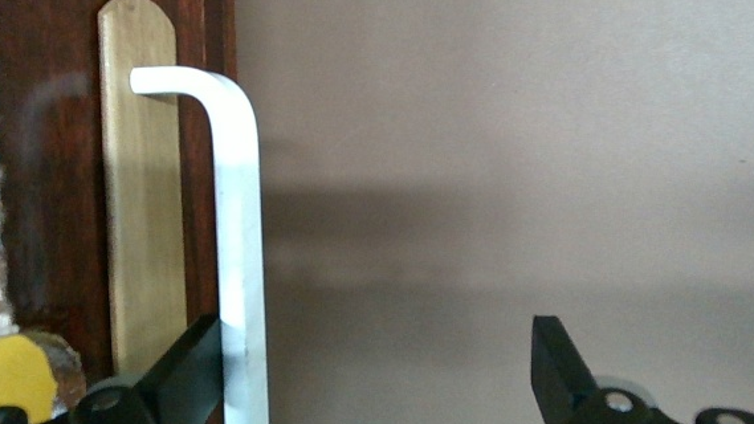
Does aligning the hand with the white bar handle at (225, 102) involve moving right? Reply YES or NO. NO
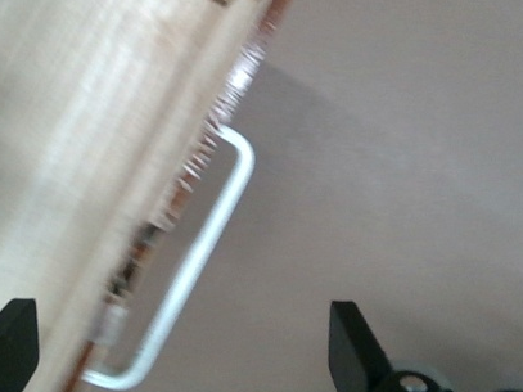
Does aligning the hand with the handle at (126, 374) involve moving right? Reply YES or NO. NO
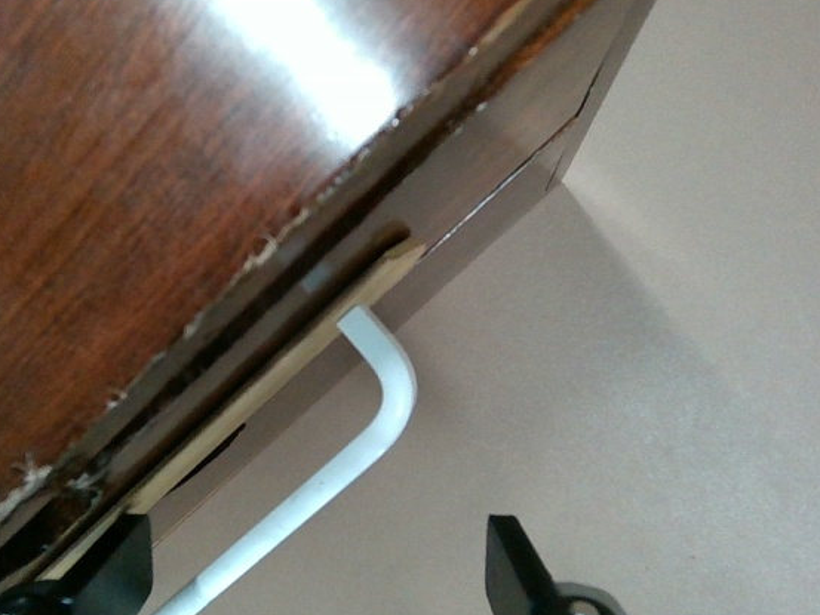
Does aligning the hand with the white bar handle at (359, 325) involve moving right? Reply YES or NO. YES
